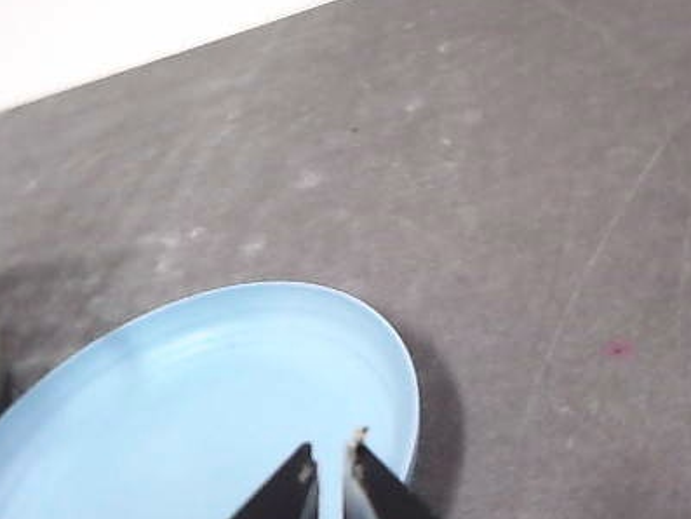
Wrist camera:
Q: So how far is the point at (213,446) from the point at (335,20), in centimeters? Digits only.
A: 49.3
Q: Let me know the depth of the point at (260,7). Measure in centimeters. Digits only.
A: 77.6
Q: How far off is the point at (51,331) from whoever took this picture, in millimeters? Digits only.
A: 439
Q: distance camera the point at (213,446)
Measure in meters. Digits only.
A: 0.312
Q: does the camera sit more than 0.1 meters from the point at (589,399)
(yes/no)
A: Yes
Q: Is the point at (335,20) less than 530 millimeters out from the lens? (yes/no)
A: No
